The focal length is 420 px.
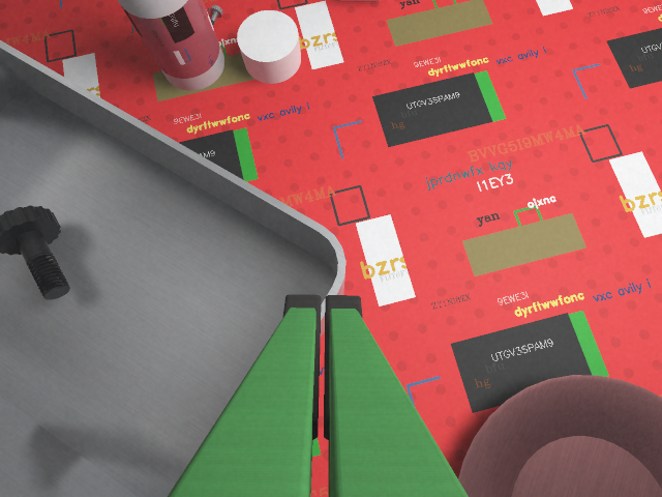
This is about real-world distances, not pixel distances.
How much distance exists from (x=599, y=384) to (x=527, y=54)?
0.809 ft

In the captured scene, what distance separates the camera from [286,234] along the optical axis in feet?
0.925

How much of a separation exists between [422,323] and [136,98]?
274 mm

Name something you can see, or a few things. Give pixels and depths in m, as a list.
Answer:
- bolt (33, 246): 0.271 m
- cap (270, 46): 0.309 m
- bottle (179, 39): 0.279 m
- bin (138, 294): 0.288 m

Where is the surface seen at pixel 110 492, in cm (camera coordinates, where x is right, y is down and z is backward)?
(-12.9, 14.2, -24.7)

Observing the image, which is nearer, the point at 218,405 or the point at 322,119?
the point at 218,405

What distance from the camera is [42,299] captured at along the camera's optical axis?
0.289 m

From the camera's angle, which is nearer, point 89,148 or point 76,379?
point 76,379

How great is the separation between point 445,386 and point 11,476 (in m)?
0.242

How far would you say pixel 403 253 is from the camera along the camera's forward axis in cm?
29.5

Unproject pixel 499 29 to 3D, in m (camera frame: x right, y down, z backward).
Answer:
(0.134, -0.175, -0.338)

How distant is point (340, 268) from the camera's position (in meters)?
0.219

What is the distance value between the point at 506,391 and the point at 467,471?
2.22 inches

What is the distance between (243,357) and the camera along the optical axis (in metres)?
0.277

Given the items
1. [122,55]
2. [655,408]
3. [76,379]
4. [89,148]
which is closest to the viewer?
[655,408]

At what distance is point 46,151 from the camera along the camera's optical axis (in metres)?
0.316

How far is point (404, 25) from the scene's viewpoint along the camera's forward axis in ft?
1.119

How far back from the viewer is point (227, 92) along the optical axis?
0.329 metres
